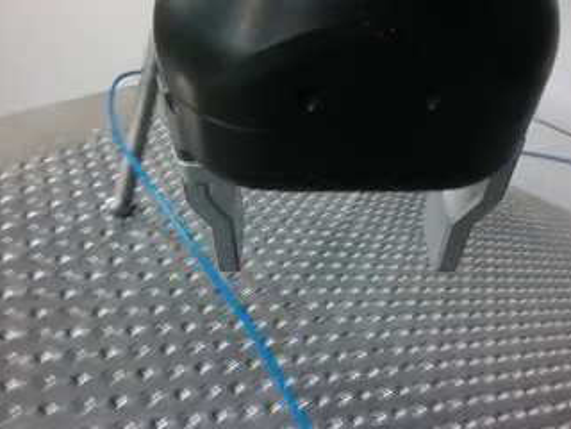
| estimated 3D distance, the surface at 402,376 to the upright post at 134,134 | 215 millimeters |
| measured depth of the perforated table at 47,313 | 264 millimeters |
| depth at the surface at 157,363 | 260 millimeters |
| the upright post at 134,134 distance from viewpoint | 334 millimeters |
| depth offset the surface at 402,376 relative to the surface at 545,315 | -128 millimeters |
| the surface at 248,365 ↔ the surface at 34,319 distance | 106 millimeters |
